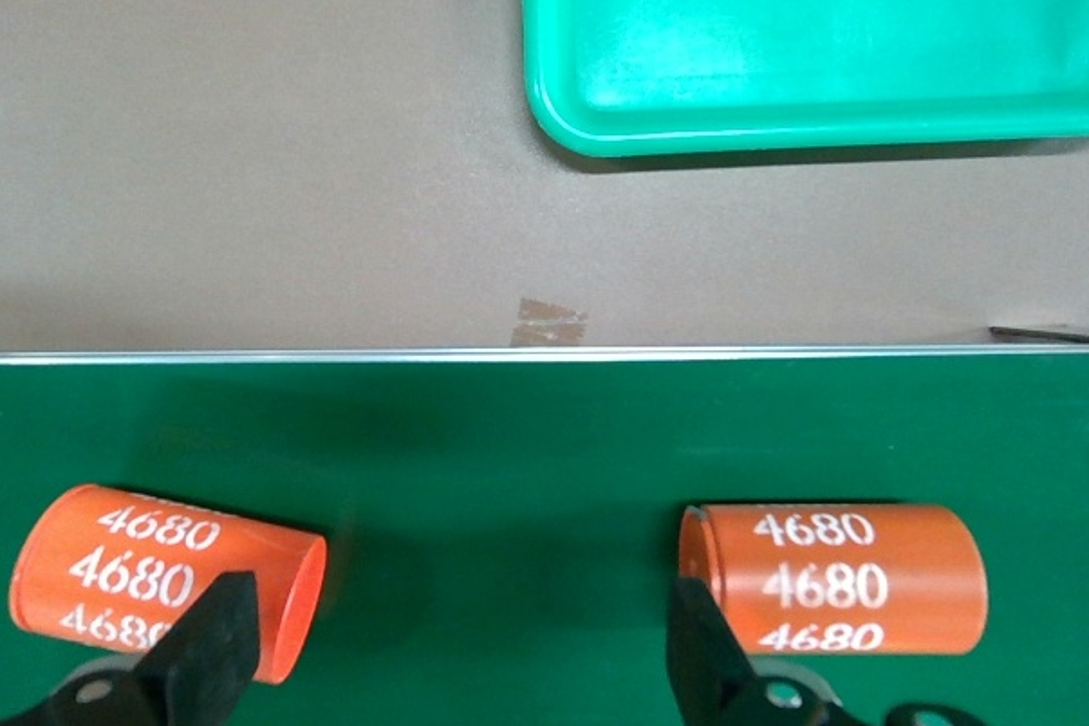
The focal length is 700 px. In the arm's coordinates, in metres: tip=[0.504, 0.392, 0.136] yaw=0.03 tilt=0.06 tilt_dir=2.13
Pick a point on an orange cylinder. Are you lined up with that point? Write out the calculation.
Orange cylinder: pixel (116, 562)
Spot straight below the gripper: (487, 502)
Gap right in the image ≈ -0.101 m
Gap up in the image ≈ -0.003 m
Image right, in the arm's axes = (cos(yaw), sin(yaw)) = (cos(0.03), sin(0.03)) = (1.000, 0.030)
Image up, in the arm's axes = (-sin(yaw), cos(yaw)) = (-0.030, 1.000)
Move = gap right × image right + gap up × image up = -0.101 × (1.000, 0.030) + (-0.003) × (-0.030, 1.000) = (-0.101, -0.006) m
Goal = tip + move = (0.504, 0.392) + (-0.101, -0.006) = (0.403, 0.386) m
Distance to move = √((-0.101)² + (-0.006)²) = 0.101 m
Lined up (within 0.02 m)? 0.101 ≥ 0.02, so no
